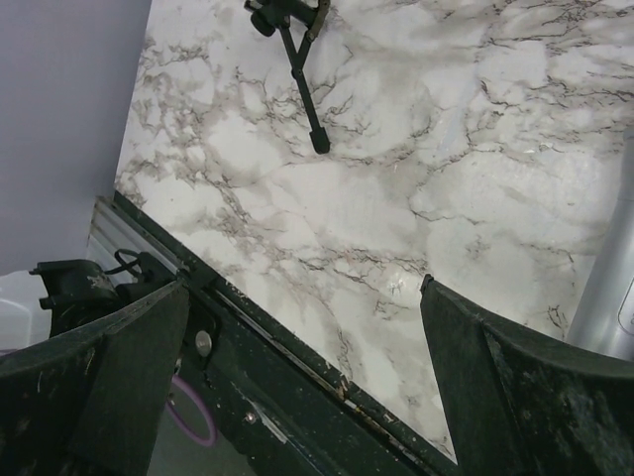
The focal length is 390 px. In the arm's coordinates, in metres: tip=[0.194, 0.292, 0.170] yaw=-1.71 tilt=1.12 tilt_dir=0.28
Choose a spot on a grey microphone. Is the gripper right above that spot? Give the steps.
Grey microphone: pixel (601, 327)
Where the gripper would land: (456, 284)
Offset right in the picture ≈ 0.084 m
Offset up in the picture ≈ -0.021 m
Picture right, in the arm's axes = (cos(yaw), sin(yaw)) = (cos(-1.71), sin(-1.71)) = (-0.139, -0.990)
Picture up, in the arm's axes = (-sin(yaw), cos(yaw)) = (0.990, -0.139)
Move = offset right × picture right + offset up × picture up = 0.084 × (-0.139, -0.990) + (-0.021) × (0.990, -0.139) = (-0.032, -0.080) m
New position = tip + move = (0.194, 0.292) + (-0.032, -0.080) = (0.162, 0.212) m
Length of the move = √((-0.032)² + (-0.080)²) = 0.086 m
Lined up (within 0.02 m)? 0.086 ≥ 0.02, so no
